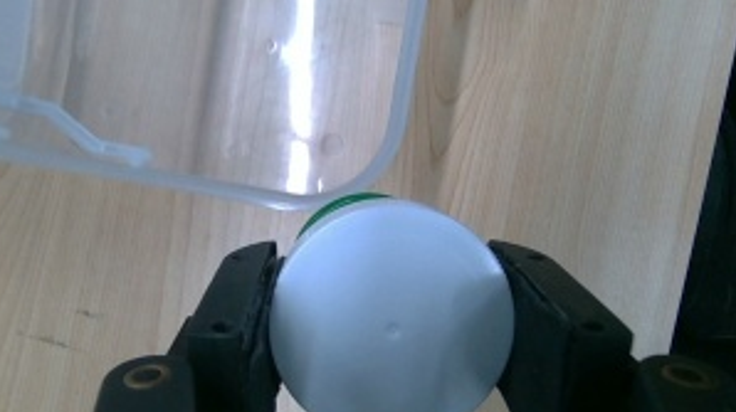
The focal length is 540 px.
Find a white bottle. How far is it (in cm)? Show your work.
Position in the image: (393, 319)
Edge pixels: (270, 320), (512, 320)
Size in pixels = 512 - 270 = 242 px
True size ≈ 4.0 cm
Depth = focal length * true size / size in pixels = 540 * 4.0 / 242 = 8.9 cm
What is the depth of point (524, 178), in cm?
26.1
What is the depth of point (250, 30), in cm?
27.2
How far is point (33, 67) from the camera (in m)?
0.285
